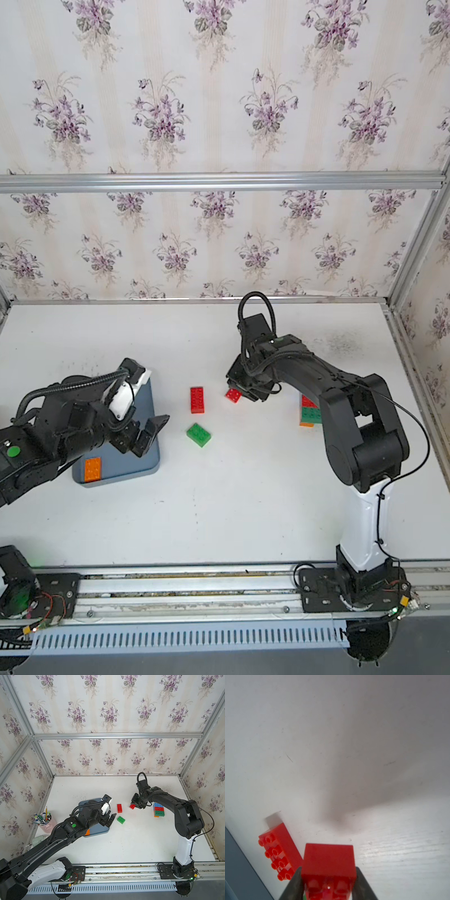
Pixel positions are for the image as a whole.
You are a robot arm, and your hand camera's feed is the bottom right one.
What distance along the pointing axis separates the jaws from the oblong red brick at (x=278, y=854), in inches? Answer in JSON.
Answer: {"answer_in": 2.2}
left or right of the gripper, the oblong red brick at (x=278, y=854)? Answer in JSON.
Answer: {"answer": "left"}
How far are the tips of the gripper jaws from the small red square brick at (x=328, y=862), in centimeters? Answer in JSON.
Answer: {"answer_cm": 2.0}
